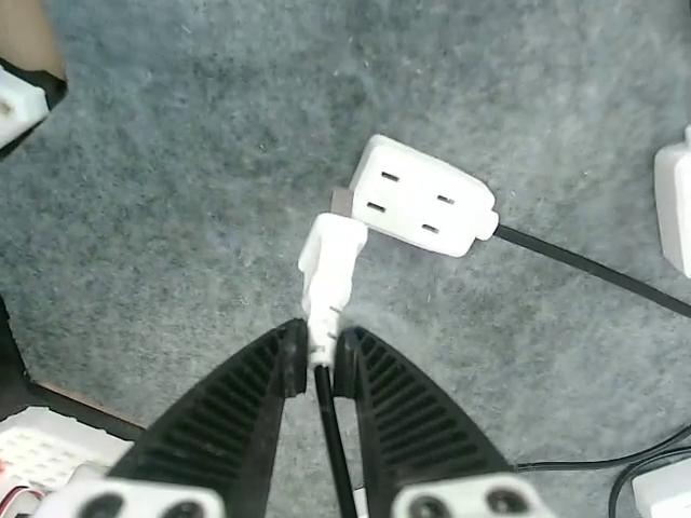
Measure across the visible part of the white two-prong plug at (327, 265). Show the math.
Actual span ≈ 3.9 cm
Opposite edges: (307, 341), (341, 217)
Apparent span = √((341 − 307)² + (341 − 217)²) = 129 px
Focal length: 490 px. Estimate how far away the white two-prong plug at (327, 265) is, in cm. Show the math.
Depth = focal length × actual span / apparent span = 490 × 3.9 / 129 = 14.8 cm
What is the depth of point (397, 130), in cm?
18.1
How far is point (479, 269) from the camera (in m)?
0.207
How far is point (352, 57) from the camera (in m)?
0.170
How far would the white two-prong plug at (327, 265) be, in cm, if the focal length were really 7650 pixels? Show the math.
Depth = focal length × actual span / apparent span = 7650 × 3.9 / 129 = 231.3 cm
